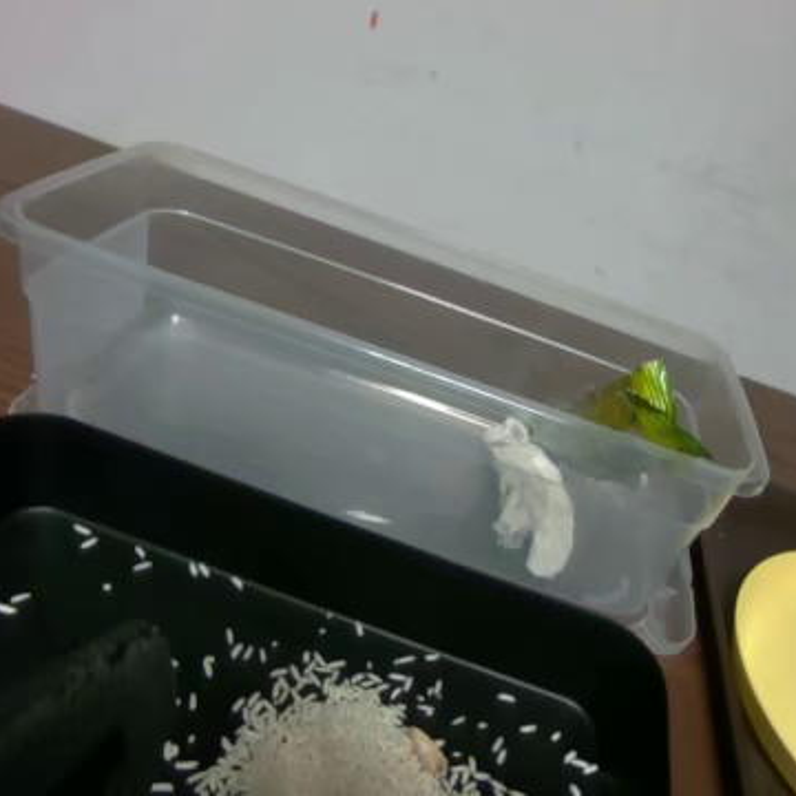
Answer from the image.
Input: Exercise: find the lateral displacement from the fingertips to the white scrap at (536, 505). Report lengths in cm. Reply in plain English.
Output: Measured sideways from the fingers, the position of the white scrap at (536, 505) is 1.7 cm right.
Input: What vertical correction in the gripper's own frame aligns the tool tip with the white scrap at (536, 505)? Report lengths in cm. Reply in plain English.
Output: The gripper's vertical error to the white scrap at (536, 505), expressed in its own frame, is 9.7 cm down.
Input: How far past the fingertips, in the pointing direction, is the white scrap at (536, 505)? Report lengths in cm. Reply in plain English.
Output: Depth-wise, along the approach, the white scrap at (536, 505) lies in front of the fingers by 17.7 cm.
